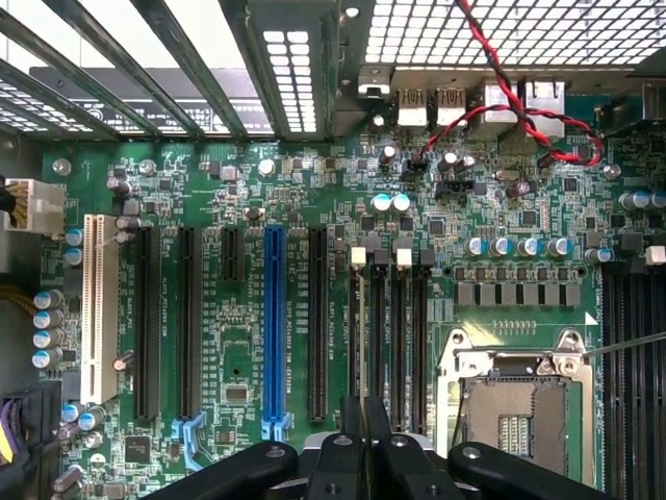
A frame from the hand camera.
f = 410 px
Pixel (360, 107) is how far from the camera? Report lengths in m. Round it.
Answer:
0.19 m from the camera.
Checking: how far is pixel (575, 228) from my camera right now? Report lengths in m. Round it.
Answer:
I'd say 0.20 m.
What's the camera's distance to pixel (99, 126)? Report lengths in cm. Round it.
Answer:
About 18 cm from the camera.
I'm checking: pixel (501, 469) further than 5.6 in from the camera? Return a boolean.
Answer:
false
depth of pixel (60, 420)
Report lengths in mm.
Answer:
Approximately 194 mm.
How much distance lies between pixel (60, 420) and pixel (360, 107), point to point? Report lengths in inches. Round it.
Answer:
I get 8 in.
